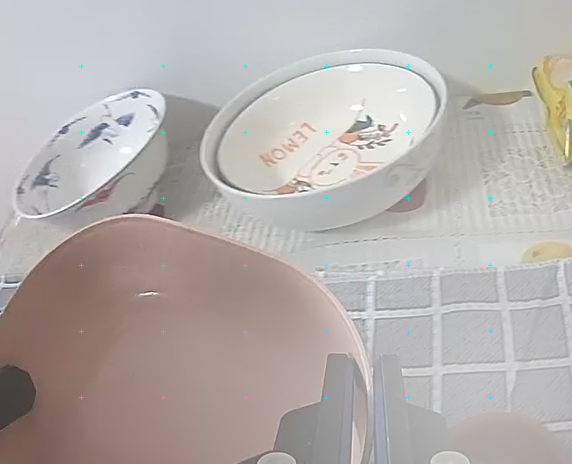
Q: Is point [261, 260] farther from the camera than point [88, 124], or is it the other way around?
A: Point [88, 124].
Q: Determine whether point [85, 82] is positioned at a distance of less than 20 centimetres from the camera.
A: Nope.
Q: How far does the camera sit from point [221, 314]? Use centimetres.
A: 15.2 centimetres.
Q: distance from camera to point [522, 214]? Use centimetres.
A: 32.1 centimetres.
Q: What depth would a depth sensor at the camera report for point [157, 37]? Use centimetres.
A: 45.5 centimetres.
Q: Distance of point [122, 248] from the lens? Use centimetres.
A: 16.4 centimetres.
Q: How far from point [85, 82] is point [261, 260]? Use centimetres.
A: 46.5 centimetres.
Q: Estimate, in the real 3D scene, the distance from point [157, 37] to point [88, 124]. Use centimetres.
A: 12.9 centimetres.
